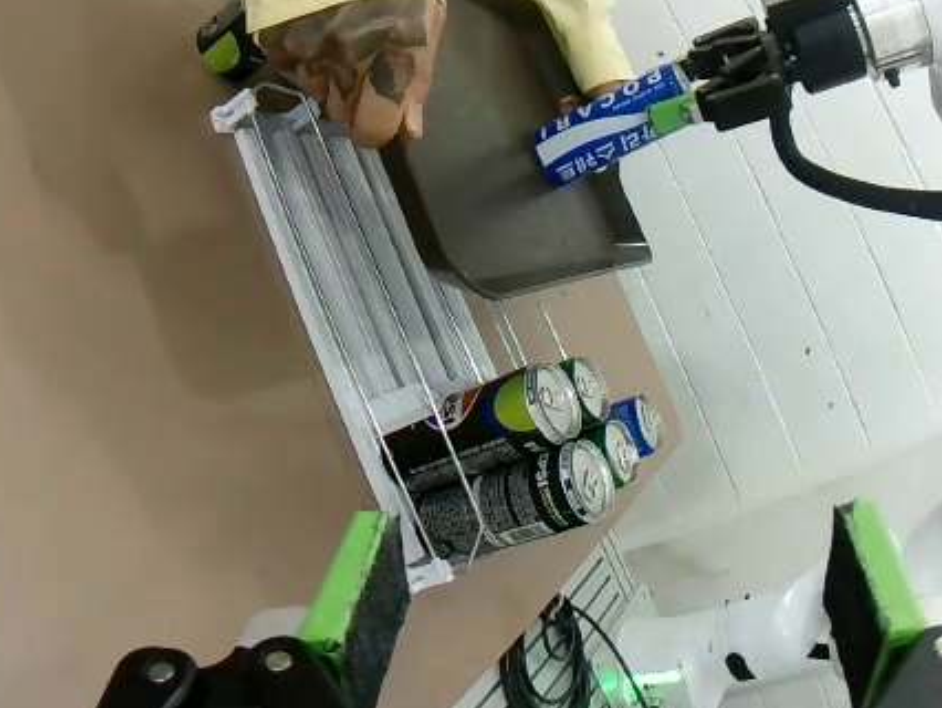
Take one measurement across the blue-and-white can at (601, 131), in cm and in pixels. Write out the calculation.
True span ~ 13.0 cm
Edge pixels: (543, 162), (686, 89)
Apparent span = sqrt((686 - 543)**2 + (162 - 89)**2) = 161 px
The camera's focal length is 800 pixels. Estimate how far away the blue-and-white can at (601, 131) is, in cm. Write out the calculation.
Depth = focal length * true span / apparent span = 800 * 13.0 / 161 = 64.6 cm
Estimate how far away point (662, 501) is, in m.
2.070
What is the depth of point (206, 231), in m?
0.514
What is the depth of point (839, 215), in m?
1.798
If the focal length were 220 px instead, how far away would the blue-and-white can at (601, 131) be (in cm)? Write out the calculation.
Depth = focal length * true span / apparent span = 220 * 13.0 / 161 = 17.8 cm
